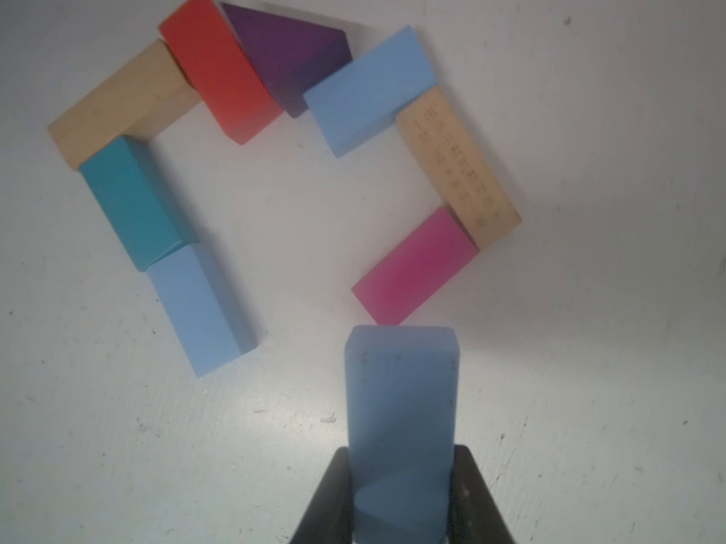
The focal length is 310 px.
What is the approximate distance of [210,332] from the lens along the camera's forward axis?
15.5 cm

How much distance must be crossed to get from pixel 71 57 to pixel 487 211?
0.233 metres

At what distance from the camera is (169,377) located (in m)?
0.172

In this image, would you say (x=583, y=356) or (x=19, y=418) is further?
(x=19, y=418)

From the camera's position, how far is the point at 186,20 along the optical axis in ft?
0.488

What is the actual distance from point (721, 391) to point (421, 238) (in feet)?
0.555

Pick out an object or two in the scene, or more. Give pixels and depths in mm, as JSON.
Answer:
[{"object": "triangle", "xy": [289, 55], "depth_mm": 135}, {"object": "magenta block", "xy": [415, 266], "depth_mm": 143}, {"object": "ninth block", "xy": [400, 400], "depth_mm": 72}]

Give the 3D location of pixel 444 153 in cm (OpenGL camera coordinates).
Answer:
(3.8, 5.1, -14.2)

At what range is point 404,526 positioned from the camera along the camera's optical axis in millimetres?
79

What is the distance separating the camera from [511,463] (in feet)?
0.527

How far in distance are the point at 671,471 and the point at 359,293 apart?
0.183 metres

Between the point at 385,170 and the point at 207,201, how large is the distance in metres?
0.097

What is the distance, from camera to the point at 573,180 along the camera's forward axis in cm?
15.4

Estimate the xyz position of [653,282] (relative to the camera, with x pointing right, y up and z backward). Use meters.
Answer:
(0.147, -0.005, -0.151)

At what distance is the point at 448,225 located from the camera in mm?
141

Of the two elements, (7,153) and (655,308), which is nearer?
(655,308)

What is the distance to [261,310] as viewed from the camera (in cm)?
16.8

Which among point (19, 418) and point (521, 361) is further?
point (19, 418)
